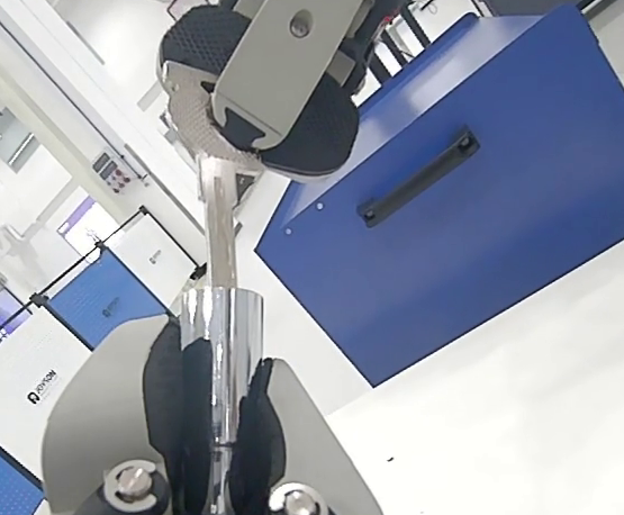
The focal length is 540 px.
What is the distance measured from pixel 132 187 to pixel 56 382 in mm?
3257

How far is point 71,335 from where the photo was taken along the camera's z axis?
166.05 inches

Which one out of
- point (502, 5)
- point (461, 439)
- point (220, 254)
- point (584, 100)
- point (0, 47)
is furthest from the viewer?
point (0, 47)

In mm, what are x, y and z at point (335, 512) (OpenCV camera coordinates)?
(5, 43, 87)

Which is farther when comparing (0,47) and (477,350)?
(0,47)

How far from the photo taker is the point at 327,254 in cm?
69.3

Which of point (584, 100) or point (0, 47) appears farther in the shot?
point (0, 47)

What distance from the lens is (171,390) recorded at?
109 millimetres

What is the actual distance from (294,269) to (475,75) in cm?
28.2

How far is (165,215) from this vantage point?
6710 mm

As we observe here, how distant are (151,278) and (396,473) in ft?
18.51

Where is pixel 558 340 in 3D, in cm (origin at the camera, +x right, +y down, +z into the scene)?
(22.2, 7.6, 52.0)

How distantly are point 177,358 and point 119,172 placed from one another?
6760 mm

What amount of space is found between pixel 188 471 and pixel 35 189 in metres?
7.88

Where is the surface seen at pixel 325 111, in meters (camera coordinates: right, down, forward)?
(0.003, -0.040, 0.166)

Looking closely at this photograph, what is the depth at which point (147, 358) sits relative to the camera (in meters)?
0.11

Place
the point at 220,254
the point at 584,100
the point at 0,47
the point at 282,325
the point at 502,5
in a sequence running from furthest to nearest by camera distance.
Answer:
the point at 0,47 → the point at 502,5 → the point at 282,325 → the point at 584,100 → the point at 220,254

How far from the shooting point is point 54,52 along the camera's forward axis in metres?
5.88

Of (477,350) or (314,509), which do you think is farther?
(477,350)

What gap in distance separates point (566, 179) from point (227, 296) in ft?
1.92

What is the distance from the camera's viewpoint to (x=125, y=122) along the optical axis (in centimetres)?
635.7

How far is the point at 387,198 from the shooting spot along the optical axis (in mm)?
642

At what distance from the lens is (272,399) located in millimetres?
110
